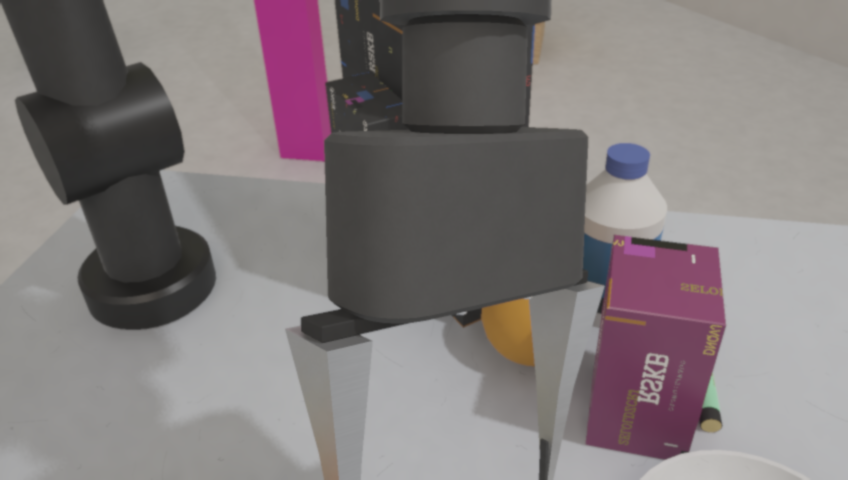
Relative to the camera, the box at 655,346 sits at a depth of forty-two centimetres.
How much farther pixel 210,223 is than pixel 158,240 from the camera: thirteen centimetres.
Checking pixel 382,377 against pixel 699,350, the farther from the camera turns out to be pixel 382,377.
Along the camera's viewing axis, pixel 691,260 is forty-four centimetres out.
